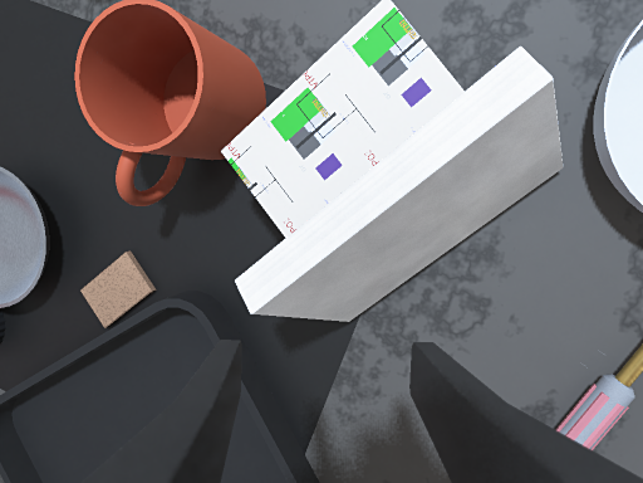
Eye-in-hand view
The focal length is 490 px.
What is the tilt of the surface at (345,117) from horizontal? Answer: Approximately 0°.
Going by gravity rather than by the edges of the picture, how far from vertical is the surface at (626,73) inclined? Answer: Approximately 90°.
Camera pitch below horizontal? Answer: Approximately 73°.
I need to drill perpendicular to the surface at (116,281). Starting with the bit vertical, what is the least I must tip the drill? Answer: Approximately 0°.
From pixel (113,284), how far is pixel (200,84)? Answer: Approximately 192 millimetres.
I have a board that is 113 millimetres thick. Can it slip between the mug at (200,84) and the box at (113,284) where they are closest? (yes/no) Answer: No.
